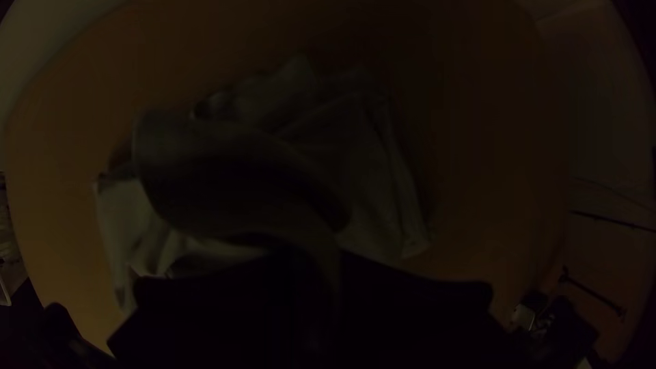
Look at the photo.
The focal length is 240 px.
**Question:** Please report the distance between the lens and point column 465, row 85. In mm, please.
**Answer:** That's 234 mm.

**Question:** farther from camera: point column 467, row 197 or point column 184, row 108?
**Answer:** That would be point column 467, row 197.

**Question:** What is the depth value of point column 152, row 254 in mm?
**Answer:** Somewhere near 160 mm.

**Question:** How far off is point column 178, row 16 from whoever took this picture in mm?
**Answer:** It's about 175 mm away.

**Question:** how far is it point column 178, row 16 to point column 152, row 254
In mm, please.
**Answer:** Close to 245 mm.

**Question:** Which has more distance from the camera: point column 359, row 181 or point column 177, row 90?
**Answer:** Probably point column 177, row 90.

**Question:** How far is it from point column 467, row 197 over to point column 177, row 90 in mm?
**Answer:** Around 343 mm.

